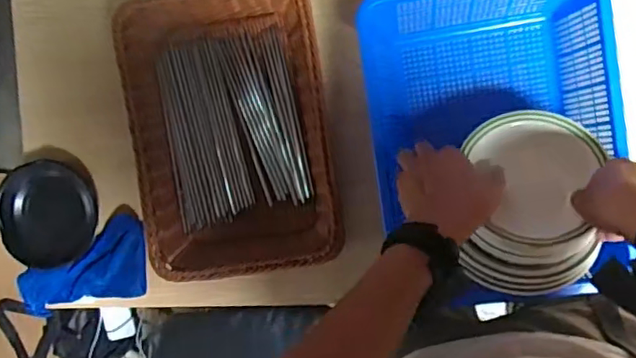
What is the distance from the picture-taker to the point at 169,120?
0.69 metres

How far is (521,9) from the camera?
0.63 metres

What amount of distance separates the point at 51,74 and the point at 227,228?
0.33 m

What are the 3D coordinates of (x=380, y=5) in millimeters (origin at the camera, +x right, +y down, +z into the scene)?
(68, -190, 604)

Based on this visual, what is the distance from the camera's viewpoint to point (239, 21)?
693 millimetres

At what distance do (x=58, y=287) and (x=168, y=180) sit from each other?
24.7 centimetres

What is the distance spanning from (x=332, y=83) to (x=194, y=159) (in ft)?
0.66

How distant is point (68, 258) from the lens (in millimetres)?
781

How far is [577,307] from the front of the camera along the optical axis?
0.62 meters

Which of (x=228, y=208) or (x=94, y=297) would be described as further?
(x=94, y=297)

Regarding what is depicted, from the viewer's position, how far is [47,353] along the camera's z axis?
154.1 cm

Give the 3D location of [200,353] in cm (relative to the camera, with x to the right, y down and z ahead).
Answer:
(-22.6, 33.3, 105.2)

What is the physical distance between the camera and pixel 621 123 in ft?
1.84

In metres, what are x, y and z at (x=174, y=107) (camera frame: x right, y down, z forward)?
(-0.178, -0.089, 0.687)

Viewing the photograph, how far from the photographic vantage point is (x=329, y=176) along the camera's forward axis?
645mm

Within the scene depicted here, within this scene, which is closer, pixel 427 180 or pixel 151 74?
pixel 427 180

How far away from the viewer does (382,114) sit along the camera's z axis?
0.62 meters

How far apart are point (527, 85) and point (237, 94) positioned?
1.171 ft

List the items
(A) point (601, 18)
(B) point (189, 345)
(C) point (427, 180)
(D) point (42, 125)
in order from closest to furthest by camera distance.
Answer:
1. (C) point (427, 180)
2. (A) point (601, 18)
3. (D) point (42, 125)
4. (B) point (189, 345)

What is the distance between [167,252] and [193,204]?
2.62 inches

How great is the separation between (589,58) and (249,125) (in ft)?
1.31

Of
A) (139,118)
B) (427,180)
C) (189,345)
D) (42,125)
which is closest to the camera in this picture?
(427,180)
